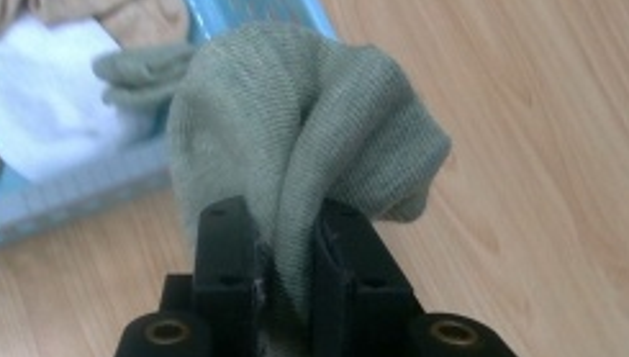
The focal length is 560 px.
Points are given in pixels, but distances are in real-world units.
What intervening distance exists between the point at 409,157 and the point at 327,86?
0.021 meters

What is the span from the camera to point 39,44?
26.4 centimetres

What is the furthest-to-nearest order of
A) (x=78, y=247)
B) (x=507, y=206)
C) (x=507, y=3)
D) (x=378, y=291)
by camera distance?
1. (x=507, y=3)
2. (x=507, y=206)
3. (x=78, y=247)
4. (x=378, y=291)

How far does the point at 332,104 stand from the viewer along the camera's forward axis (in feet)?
0.337

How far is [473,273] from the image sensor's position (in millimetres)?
304

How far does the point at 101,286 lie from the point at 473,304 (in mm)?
188

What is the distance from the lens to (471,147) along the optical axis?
32.8 cm

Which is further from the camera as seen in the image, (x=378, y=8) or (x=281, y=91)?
(x=378, y=8)

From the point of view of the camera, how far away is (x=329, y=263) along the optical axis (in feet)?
0.284

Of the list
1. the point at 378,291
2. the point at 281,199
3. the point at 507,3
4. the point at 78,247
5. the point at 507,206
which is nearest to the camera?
the point at 378,291

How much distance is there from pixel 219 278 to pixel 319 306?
0.79 inches

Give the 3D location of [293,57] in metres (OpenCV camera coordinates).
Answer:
(-0.004, -0.023, 0.109)

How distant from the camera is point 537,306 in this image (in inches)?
12.11

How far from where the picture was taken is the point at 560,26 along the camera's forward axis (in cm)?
37.3

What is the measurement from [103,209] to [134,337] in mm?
207

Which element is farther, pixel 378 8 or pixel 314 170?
pixel 378 8

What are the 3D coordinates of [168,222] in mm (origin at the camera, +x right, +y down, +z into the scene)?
(-73, 21, 269)

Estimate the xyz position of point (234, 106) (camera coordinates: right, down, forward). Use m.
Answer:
(-0.015, -0.013, 0.101)

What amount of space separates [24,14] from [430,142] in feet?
0.783

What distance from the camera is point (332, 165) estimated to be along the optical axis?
10.1cm

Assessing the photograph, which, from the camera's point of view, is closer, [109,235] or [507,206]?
[109,235]

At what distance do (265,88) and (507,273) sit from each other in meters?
0.243

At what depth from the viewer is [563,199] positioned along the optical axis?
33.3cm
